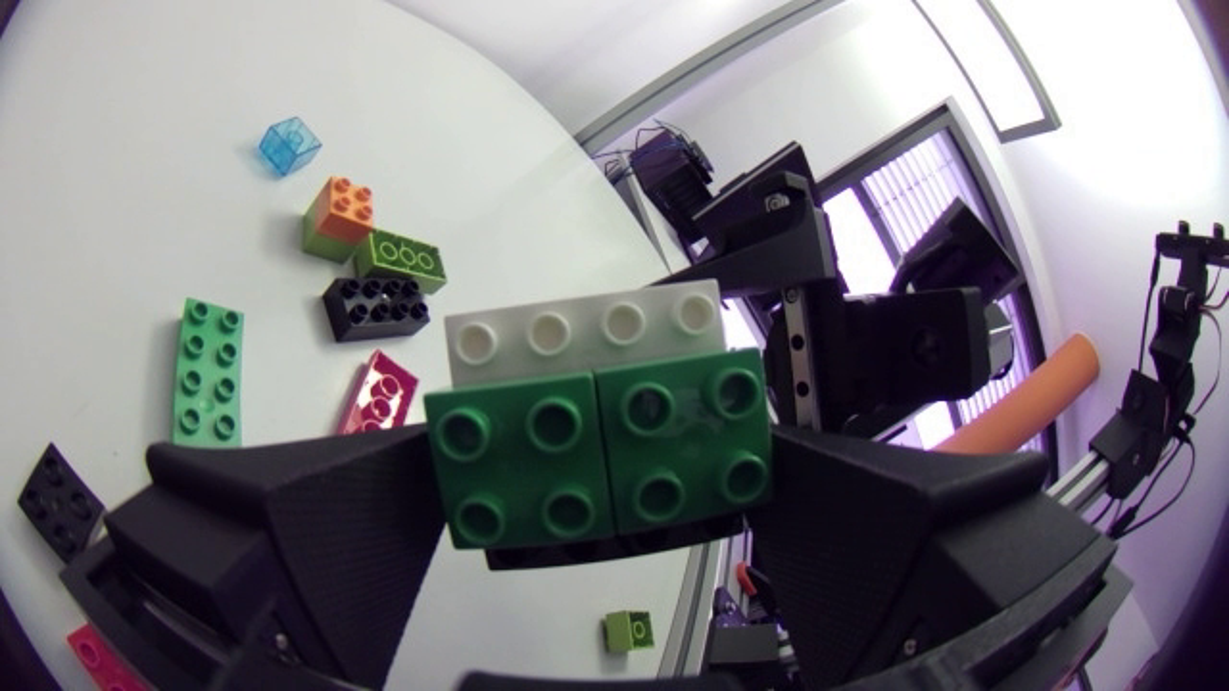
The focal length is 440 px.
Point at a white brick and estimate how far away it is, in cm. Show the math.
Location: (584, 331)
Edge pixels: (448, 352), (721, 315)
Apparent size = √((721 - 448)² + (352 - 315)²) = 275 px
Real size ≈ 5.9 cm
Distance = focal length × real size / apparent size = 440 × 5.9 / 275 = 9.4 cm
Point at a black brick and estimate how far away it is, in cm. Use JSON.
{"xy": [375, 304], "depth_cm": 23.1}
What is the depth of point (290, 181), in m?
0.229
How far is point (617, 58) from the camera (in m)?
1.108
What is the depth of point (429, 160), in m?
0.396
